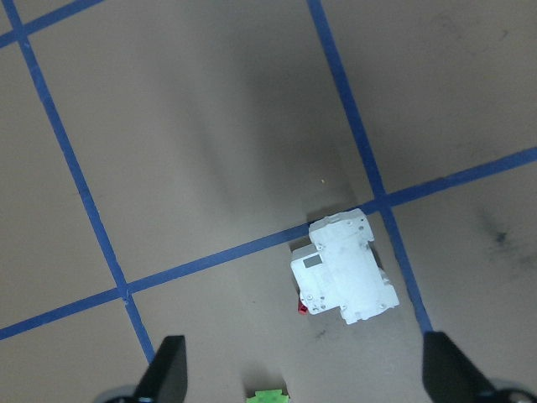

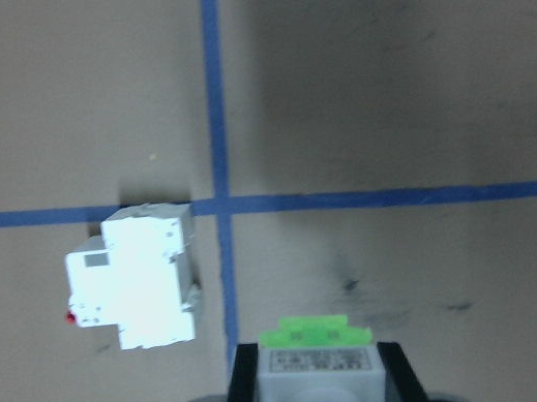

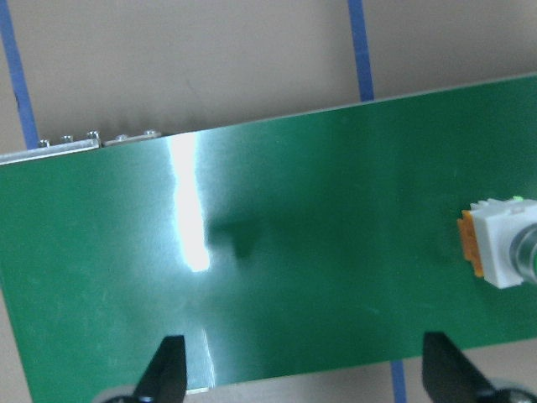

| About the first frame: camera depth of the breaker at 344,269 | 0.290 meters. |
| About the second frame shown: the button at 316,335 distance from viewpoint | 0.161 meters. |
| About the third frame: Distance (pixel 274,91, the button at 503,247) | 0.181 meters. |
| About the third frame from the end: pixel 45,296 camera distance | 0.354 meters. |
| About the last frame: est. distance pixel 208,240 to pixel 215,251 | 0.008 meters. |
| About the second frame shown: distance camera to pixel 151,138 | 0.298 meters. |
